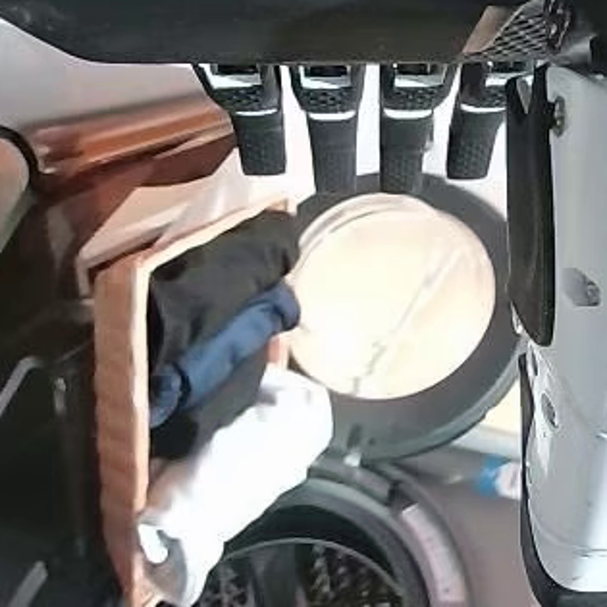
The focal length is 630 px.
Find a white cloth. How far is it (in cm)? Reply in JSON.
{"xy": [209, 496], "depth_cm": 53.8}
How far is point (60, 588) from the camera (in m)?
0.574
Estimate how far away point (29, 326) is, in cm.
50.3
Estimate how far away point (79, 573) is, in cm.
57.5
